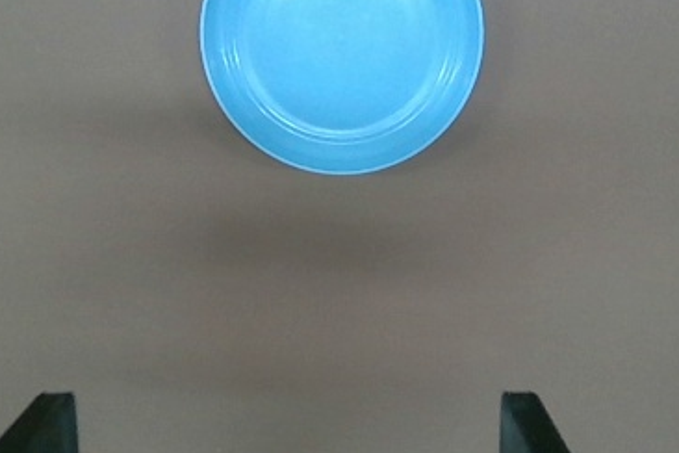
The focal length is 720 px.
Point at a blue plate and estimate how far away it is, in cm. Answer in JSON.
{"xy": [340, 30], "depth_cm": 51.9}
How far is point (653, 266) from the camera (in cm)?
56.8
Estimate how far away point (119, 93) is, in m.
0.53
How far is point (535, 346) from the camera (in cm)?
58.0
